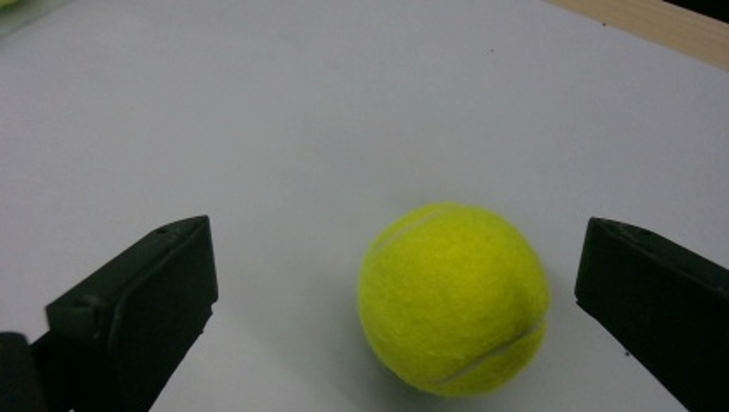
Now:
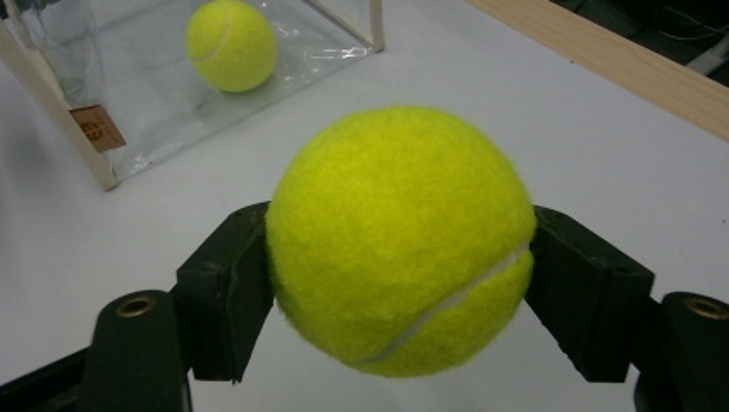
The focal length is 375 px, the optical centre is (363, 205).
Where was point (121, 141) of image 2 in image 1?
out of view
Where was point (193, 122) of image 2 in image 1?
out of view
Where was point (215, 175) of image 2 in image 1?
out of view
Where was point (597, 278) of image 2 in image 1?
on the gripper
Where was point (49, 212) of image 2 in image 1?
out of view
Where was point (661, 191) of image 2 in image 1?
[441, 38]
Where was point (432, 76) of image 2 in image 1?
out of view
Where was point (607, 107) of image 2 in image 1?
out of view
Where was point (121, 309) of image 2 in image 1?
on the gripper
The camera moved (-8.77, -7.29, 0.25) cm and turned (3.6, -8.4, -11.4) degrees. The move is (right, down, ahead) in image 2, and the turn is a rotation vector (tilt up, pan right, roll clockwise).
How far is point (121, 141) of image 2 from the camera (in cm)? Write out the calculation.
Match in image 1: out of view, so can't triangulate
Estimated depth ~ 24.6 cm
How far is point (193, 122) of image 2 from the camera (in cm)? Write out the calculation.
Match in image 1: out of view, so can't triangulate
Estimated depth ~ 29.3 cm
